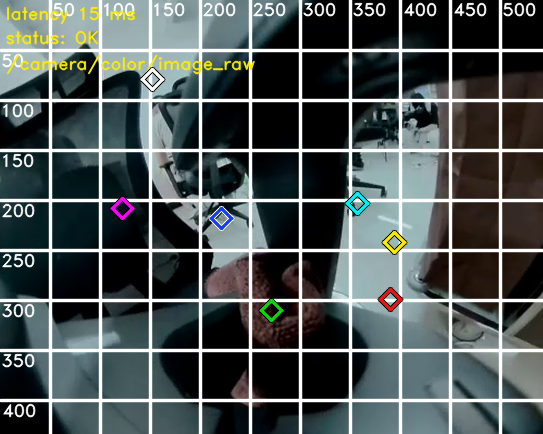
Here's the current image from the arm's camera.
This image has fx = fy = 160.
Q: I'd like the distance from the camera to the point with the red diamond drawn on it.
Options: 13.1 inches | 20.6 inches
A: 20.6 inches
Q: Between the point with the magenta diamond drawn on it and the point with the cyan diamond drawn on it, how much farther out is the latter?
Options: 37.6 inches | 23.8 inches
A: 37.6 inches
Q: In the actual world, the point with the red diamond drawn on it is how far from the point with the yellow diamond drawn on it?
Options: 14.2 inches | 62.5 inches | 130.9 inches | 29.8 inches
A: 14.2 inches
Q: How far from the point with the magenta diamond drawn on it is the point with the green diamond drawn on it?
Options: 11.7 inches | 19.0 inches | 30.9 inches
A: 11.7 inches
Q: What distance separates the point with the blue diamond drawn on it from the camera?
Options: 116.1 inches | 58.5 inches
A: 58.5 inches
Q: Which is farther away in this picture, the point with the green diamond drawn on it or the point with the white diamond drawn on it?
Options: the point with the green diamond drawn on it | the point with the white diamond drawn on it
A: the point with the white diamond drawn on it
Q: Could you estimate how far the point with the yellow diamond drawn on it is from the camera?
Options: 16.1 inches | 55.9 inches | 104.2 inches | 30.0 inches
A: 30.0 inches
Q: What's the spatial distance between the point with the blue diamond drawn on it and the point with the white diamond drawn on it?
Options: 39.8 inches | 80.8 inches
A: 80.8 inches
